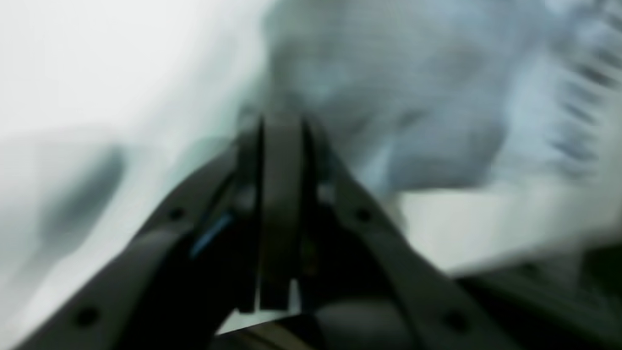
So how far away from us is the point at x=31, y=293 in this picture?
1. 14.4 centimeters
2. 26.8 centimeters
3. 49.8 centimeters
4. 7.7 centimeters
1
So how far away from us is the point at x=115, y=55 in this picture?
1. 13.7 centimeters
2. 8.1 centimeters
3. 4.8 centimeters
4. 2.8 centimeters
1
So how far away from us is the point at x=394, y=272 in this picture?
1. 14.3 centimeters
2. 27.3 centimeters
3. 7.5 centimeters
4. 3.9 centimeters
3
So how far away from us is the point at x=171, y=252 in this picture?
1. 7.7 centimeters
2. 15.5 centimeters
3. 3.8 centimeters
1
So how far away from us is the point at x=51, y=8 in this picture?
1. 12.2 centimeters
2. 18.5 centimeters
1
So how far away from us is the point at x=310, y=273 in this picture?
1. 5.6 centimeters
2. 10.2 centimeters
2
